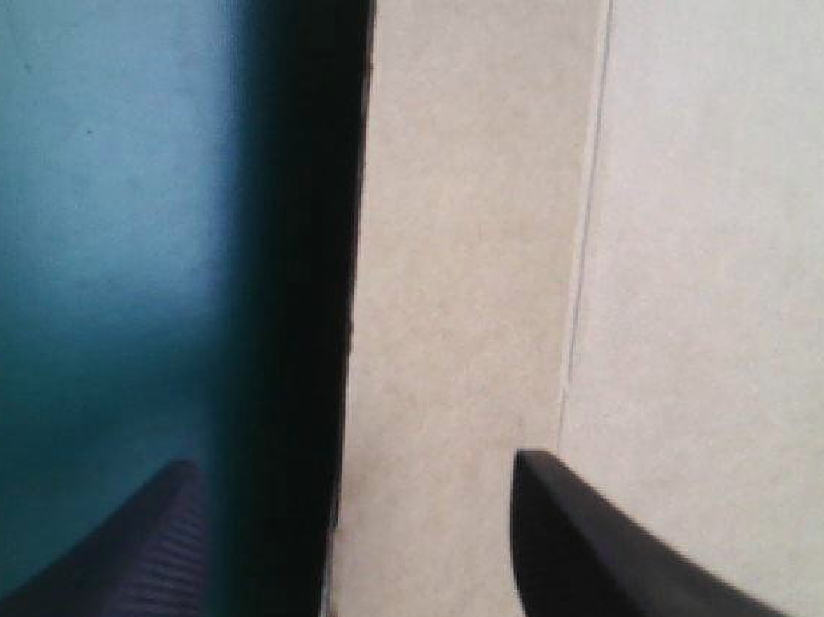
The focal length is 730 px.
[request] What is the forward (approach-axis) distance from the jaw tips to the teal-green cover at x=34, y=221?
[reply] 4.3 centimeters
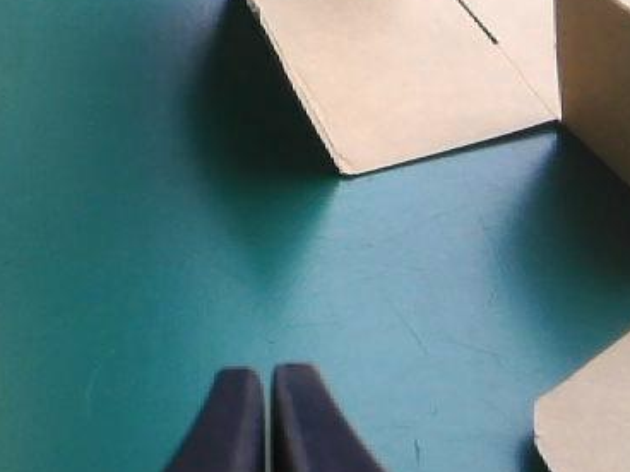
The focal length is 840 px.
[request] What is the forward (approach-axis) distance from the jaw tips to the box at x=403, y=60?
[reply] 32.3 centimeters
